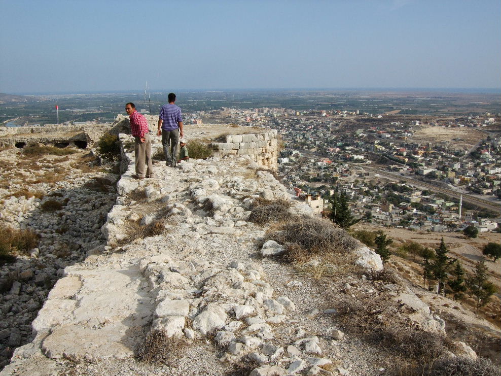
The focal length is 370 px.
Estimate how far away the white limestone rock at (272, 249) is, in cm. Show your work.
Edge pixels: (261, 249), (285, 249)
Actual size ≈ 26.6 cm
Size in pixels = 285 - 261 = 24 px
Depth = focal length · actual size / size in pixels = 370 · 26.6 / 24 = 410.1 cm
